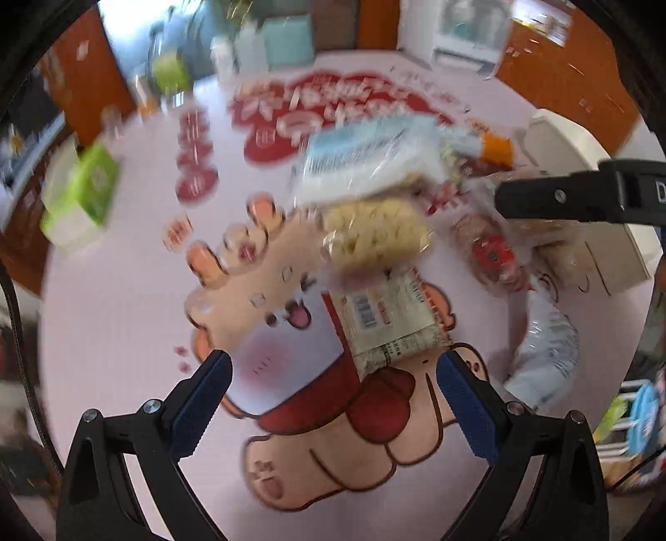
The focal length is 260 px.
Camera distance of the spot at pixel (205, 220)? Roughly is fine. 24 centimeters
The spot at pixel (519, 183): less than 20 centimeters from camera? (Y/N) Y
Work out which of the spot at pixel (192, 353) and the spot at pixel (338, 500) is closer to the camera. The spot at pixel (338, 500)
How far is the spot at pixel (246, 262) from where the picture was taken? Roughly is fine. 22 centimeters
Please estimate how far the spot at pixel (205, 220) lies from the spot at pixel (192, 353). Roughly is fine. 14 centimeters
What's the distance to the spot at pixel (390, 135) from the camera position? Roughly is fine. 21 centimeters
How far is the spot at pixel (235, 377) from me, looking through this camera? Roughly is fine. 19 centimeters
